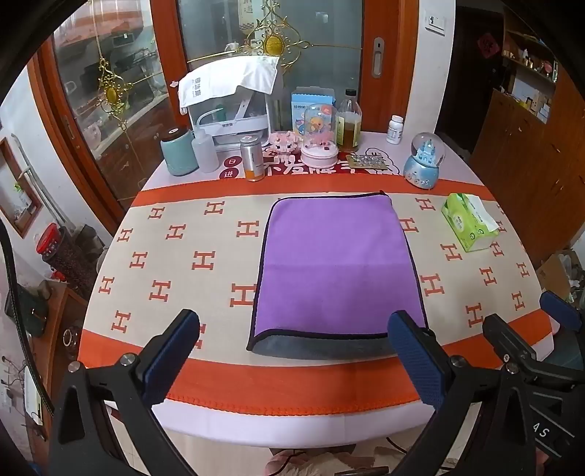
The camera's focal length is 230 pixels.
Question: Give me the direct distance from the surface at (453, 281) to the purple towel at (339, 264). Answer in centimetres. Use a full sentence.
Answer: As the crow flies, the surface at (453, 281) to the purple towel at (339, 264) is 24.3cm.

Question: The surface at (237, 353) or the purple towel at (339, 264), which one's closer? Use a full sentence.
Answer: Between the purple towel at (339, 264) and the surface at (237, 353), the one closer to the camera is the surface at (237, 353).

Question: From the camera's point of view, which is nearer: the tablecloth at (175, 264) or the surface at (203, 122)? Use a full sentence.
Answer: From the camera's viewpoint, the closer of the tablecloth at (175, 264) and the surface at (203, 122) is the tablecloth at (175, 264).

